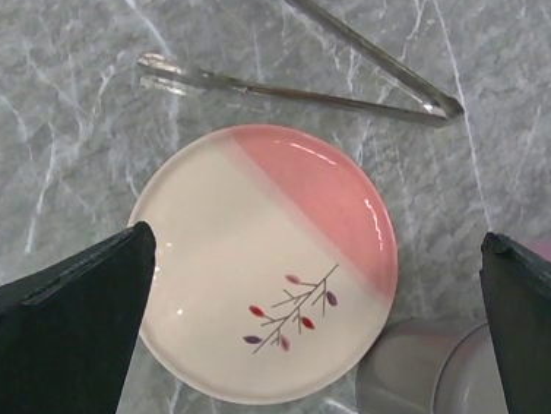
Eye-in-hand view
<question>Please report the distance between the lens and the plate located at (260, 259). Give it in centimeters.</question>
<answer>I'd estimate 44.5 cm.</answer>
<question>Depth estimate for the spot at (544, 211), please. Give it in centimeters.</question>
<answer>Depth: 50.5 cm.</answer>
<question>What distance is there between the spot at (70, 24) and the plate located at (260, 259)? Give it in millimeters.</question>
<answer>I get 237 mm.</answer>
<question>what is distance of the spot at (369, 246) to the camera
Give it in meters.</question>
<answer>Close to 0.460 m.</answer>
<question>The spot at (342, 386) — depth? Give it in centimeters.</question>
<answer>44.6 cm or so.</answer>
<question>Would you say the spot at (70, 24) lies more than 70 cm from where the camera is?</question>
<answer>No</answer>
